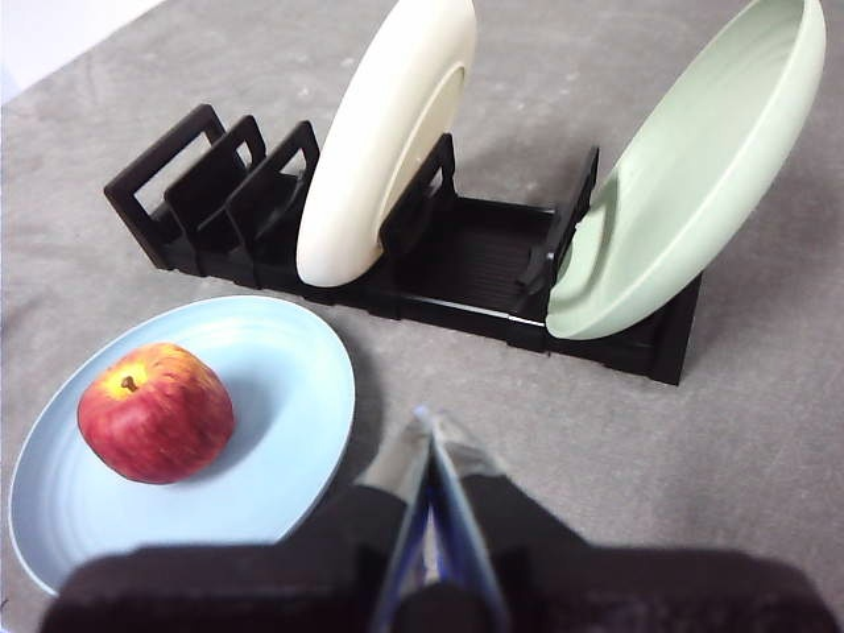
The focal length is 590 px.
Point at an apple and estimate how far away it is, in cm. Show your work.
Position in the image: (156, 413)
Opposite edges: (113, 361), (201, 469)
Span in pixels = √((201 - 113)² + (469 - 361)²) = 139 px
Physical span ≈ 7.5 cm
Depth = focal length · physical span / span in pixels = 590 · 7.5 / 139 = 31.8 cm
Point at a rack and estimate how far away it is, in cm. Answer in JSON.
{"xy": [462, 271], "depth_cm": 41.6}
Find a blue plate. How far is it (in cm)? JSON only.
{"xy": [284, 397], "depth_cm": 37.1}
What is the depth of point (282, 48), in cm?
72.2
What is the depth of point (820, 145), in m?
0.444
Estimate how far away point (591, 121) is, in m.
0.516
